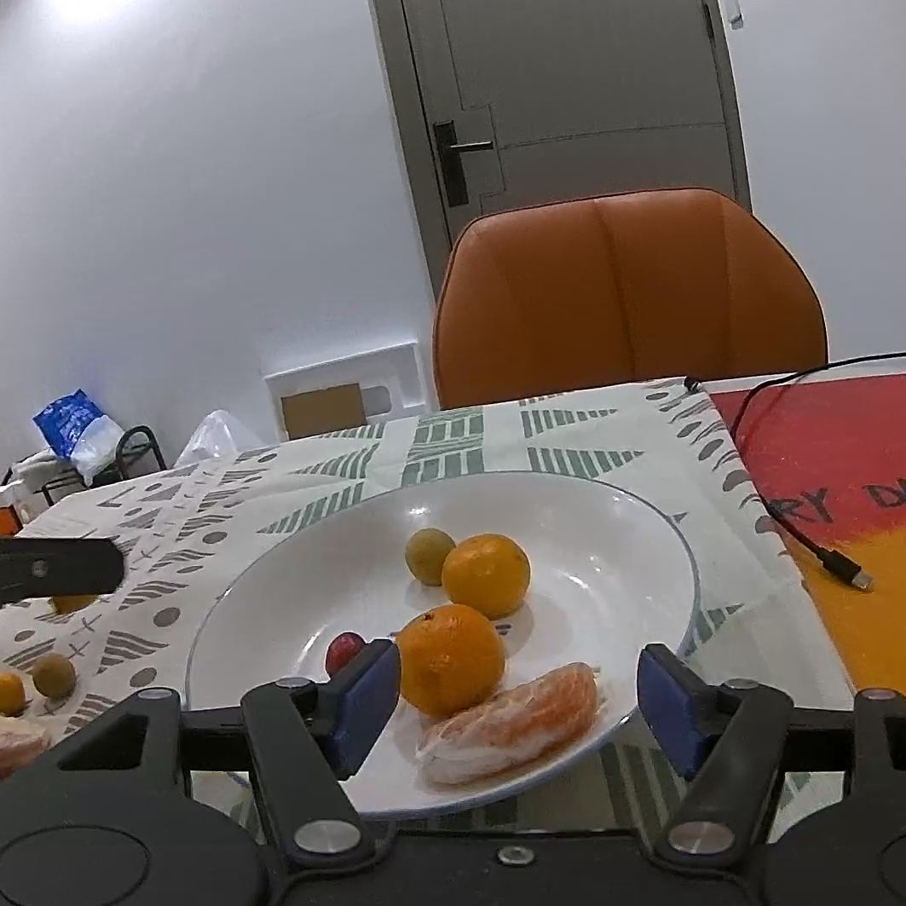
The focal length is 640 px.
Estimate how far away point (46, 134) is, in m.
1.32
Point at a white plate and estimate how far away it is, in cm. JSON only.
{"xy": [614, 571], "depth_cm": 26.4}
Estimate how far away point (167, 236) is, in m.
1.52
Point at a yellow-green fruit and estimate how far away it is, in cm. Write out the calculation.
Pixel: (429, 548)
Endpoints: (418, 578), (437, 529)
Apparent size = √((437 - 418)² + (578 - 529)²) = 53 px
Physical size ≈ 2.5 cm
Distance = focal length · physical size / apparent size = 640 · 2.5 / 53 = 30.2 cm
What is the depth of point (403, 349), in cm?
167.6
